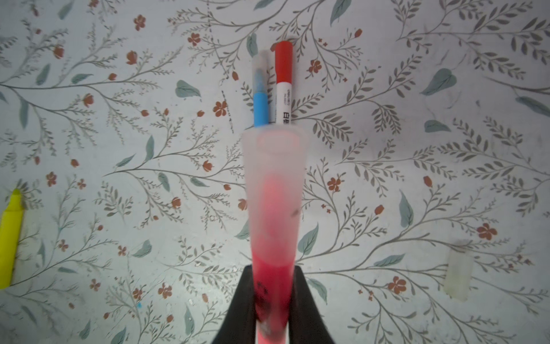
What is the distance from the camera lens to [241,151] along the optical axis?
8.11 inches

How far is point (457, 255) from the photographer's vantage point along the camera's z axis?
0.17 m

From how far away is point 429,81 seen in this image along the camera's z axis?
0.595ft

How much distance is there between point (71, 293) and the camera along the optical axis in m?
0.23

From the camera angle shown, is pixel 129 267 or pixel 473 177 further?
pixel 129 267

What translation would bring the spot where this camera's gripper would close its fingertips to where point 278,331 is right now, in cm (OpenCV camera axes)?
(0.3, -0.2, -3.3)

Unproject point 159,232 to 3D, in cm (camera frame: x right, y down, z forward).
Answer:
(-13.0, 6.9, 21.9)

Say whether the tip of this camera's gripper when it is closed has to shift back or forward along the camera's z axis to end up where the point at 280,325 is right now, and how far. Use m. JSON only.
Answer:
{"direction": "back", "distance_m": 0.034}

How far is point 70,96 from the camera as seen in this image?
23.9cm

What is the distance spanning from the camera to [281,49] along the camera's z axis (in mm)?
188

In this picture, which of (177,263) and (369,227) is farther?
(177,263)

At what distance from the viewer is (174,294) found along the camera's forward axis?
215 mm

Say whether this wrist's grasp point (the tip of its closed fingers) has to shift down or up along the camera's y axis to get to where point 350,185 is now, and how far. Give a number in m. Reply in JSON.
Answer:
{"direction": "up", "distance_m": 0.034}

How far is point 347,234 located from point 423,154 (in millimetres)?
101

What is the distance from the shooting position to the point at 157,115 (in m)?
0.22

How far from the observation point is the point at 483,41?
17.5cm

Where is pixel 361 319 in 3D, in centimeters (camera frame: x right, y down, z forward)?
(8.6, 13.9, 18.7)

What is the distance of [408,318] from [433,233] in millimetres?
79

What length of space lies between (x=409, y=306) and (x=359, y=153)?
14.3 cm

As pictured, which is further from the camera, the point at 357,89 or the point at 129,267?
the point at 129,267

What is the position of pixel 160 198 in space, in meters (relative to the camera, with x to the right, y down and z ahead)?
(-0.129, 0.034, 0.219)

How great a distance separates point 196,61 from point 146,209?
167 millimetres

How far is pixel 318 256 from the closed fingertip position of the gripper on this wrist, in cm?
11.5

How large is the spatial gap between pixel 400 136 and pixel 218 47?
20.8cm

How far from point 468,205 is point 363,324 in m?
0.14
